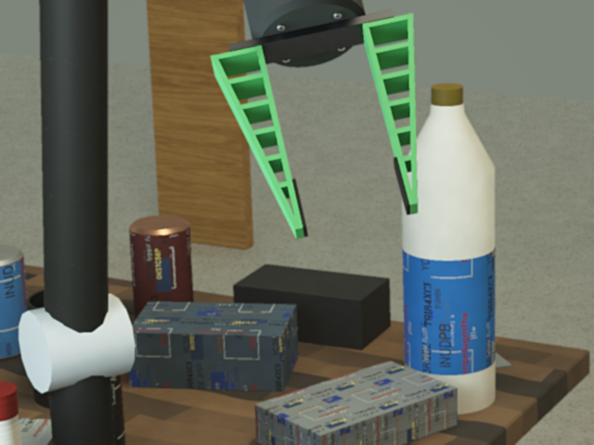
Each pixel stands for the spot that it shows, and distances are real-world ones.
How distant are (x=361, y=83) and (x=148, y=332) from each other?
477.4 centimetres

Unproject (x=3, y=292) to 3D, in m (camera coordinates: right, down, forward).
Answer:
(-0.307, 0.073, 1.838)

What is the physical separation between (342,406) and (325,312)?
0.27 meters

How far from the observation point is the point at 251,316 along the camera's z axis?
5.872 ft

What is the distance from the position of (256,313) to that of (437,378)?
22.2cm

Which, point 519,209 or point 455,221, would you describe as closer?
point 455,221

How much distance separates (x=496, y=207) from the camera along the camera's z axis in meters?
4.84

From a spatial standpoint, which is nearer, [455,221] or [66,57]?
[66,57]

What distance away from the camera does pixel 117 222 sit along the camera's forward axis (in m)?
4.82

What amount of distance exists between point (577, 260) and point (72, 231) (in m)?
3.17

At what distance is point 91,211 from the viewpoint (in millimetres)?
1322

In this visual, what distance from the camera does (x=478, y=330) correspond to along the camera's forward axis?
65.54 inches

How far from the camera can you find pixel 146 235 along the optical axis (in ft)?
6.17

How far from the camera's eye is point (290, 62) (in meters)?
1.07

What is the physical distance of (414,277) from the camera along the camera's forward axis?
1.66 metres

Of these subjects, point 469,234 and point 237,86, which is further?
point 469,234

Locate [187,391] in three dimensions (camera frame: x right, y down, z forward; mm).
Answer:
(-109, 170, 1760)
